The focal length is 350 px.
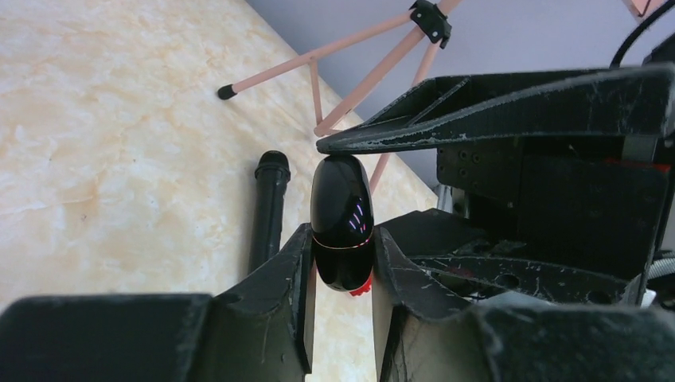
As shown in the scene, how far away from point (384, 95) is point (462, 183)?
65.8cm

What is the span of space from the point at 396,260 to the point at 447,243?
0.06m

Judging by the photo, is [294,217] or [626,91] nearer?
[626,91]

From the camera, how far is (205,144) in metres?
0.47

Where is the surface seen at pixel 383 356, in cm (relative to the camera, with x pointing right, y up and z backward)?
(1.1, -4.4, -9.1)

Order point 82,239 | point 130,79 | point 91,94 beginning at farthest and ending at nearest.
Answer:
point 130,79 → point 91,94 → point 82,239

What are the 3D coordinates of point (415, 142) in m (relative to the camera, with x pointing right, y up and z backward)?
(0.029, 0.020, -0.137)

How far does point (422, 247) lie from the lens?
15.6 cm

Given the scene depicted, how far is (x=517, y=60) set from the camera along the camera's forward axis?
0.68m

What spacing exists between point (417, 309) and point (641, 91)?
106 mm

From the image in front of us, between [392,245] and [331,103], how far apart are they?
663 mm

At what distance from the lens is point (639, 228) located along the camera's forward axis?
0.12 m

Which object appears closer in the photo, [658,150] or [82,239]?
[658,150]

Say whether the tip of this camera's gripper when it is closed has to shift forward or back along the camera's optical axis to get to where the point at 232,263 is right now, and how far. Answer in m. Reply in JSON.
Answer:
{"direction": "forward", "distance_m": 0.259}

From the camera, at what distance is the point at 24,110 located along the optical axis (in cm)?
34.4

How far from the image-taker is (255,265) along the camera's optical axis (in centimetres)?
39.6

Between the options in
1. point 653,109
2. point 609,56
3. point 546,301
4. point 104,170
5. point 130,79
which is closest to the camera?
point 653,109

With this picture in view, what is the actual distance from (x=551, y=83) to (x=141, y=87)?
47.9 cm

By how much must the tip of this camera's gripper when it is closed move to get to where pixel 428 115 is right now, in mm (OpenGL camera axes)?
(39, 53, -6)

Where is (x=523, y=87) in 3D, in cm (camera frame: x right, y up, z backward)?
(7.6, 4.4, -14.4)

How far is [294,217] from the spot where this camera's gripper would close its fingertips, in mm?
366

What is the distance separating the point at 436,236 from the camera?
6.49 inches

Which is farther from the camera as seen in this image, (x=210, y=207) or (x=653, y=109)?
(x=210, y=207)

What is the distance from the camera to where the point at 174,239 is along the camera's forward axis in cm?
37.7

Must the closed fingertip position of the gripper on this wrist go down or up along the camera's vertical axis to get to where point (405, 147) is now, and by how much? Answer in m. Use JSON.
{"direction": "up", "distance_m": 0.037}

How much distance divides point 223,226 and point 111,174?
0.431 feet

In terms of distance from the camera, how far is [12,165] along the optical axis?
314 millimetres
